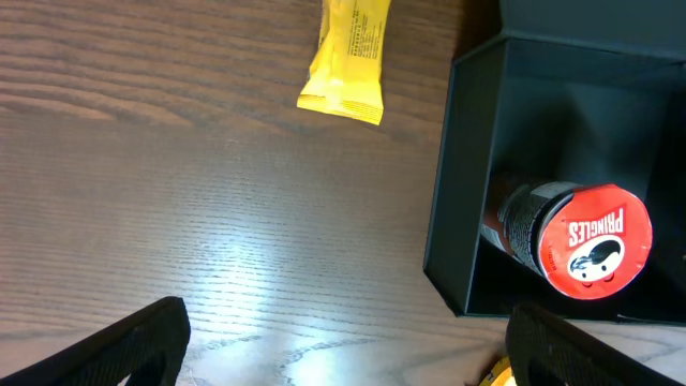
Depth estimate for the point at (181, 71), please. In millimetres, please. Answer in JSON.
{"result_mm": 270}
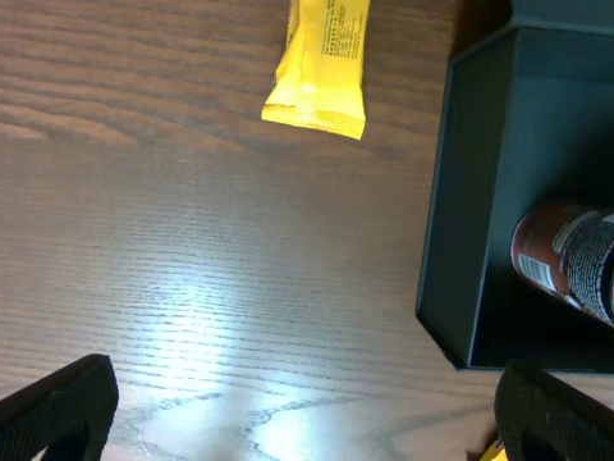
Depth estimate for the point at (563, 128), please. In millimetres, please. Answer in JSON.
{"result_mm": 288}
